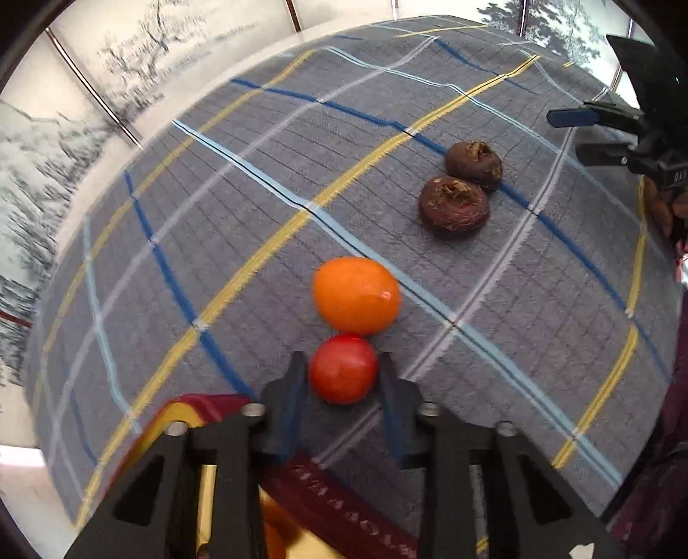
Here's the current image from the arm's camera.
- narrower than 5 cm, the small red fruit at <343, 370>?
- yep
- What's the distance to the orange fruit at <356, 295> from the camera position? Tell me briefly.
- Estimated at 10.9 cm.
